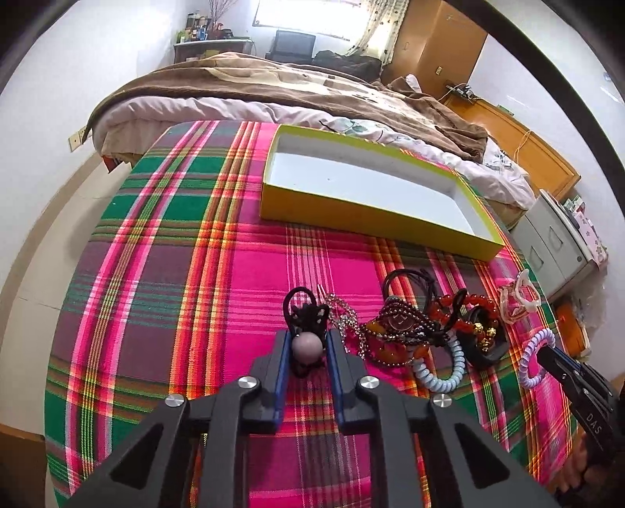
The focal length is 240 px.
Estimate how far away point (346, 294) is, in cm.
16.8
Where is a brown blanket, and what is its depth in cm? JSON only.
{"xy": [226, 74], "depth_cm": 61.1}
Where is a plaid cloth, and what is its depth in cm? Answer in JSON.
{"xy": [181, 283], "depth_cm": 14.3}
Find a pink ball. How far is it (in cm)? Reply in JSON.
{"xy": [307, 346], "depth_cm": 11.1}
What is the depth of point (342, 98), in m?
0.74
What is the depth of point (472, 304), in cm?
17.6
